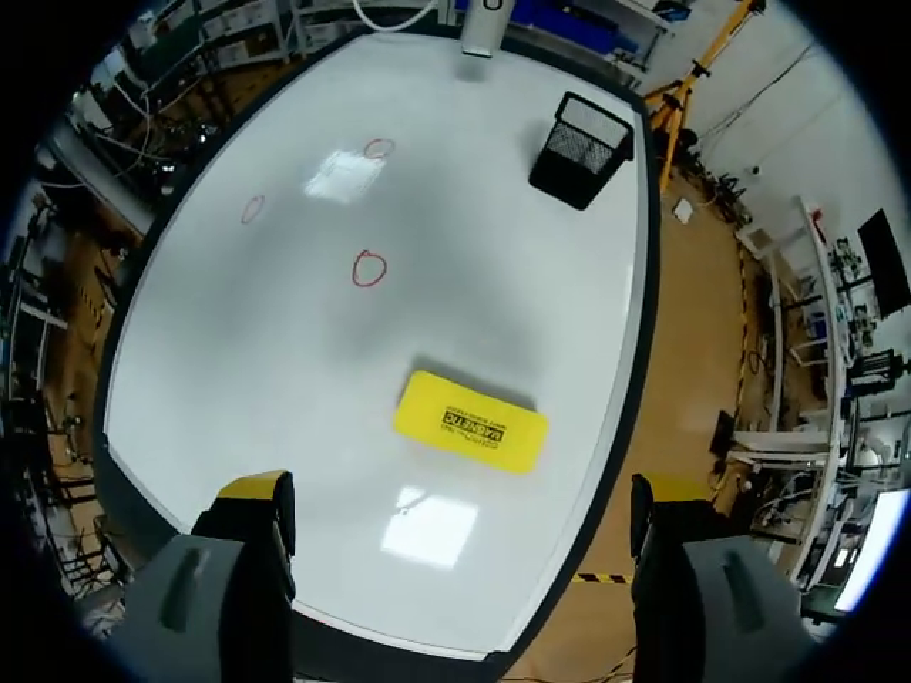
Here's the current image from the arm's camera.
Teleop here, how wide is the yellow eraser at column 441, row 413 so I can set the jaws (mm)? 45 mm.
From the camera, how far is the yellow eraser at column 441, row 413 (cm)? 20.9 cm.
